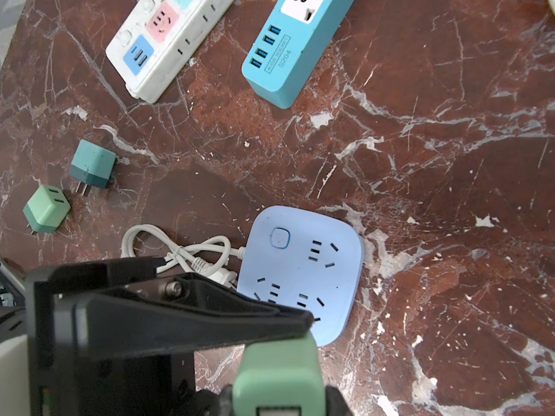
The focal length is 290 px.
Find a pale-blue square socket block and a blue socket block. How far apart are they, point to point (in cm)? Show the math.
Pale-blue square socket block: pixel (300, 269), depth ~ 23.8 cm
Blue socket block: pixel (140, 52), depth ~ 32.3 cm
Gap in the image plane ~ 27.6 cm
Depth gap = 32.3 - 23.8 = 8.5 cm
Distance = sqrt(gap in the image plane**2 + depth gap**2) = sqrt(27.6**2 + 8.5**2) = 28.9 cm
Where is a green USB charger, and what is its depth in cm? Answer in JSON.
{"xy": [280, 407], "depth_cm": 7.9}
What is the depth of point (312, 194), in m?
0.27
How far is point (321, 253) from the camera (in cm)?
23.3
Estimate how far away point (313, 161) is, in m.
0.27
